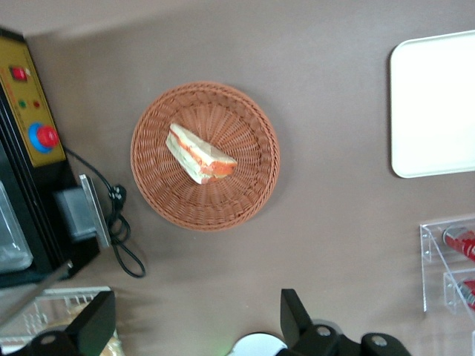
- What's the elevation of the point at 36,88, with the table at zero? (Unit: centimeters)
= 5.3
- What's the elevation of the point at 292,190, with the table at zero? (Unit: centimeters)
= 0.0
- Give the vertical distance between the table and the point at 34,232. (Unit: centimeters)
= 18.0
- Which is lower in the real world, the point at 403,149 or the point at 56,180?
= point at 403,149
